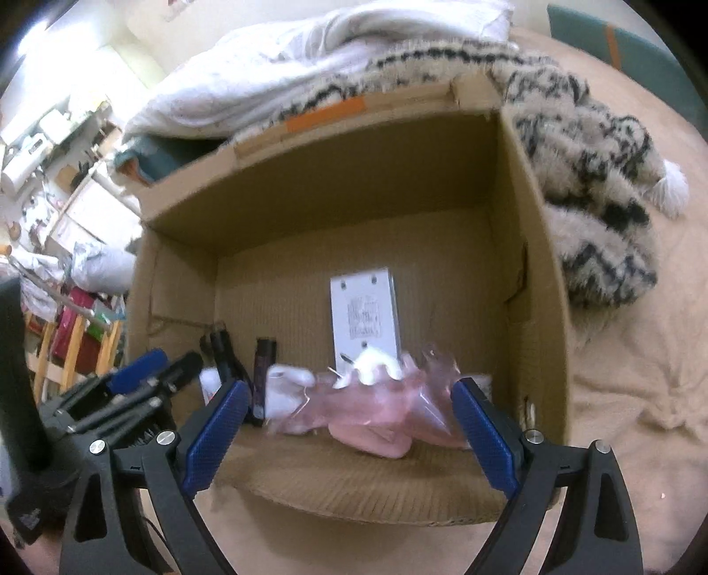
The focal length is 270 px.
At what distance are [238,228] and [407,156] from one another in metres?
0.16

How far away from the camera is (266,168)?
147 mm

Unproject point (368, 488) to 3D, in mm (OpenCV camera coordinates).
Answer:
(8, 91, 114)

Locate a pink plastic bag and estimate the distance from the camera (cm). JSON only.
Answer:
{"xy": [372, 407], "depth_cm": 14.5}

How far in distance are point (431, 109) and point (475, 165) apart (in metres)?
0.05

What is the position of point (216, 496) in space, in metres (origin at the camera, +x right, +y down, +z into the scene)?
(-0.134, 0.187, 0.196)

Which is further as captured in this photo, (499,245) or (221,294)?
(221,294)

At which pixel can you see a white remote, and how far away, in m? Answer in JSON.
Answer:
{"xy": [364, 312], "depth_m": 0.187}

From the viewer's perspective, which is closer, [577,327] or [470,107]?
[470,107]

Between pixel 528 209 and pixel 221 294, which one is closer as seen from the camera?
pixel 528 209

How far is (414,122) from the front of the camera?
0.11 meters

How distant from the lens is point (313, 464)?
146 mm

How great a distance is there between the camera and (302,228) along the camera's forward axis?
233mm

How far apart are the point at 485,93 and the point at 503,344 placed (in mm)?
162

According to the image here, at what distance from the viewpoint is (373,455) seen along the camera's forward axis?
0.16 meters

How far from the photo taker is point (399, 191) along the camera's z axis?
0.582ft

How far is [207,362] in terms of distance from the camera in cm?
24.8

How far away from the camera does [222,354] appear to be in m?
0.23

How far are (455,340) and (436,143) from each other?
0.13 m
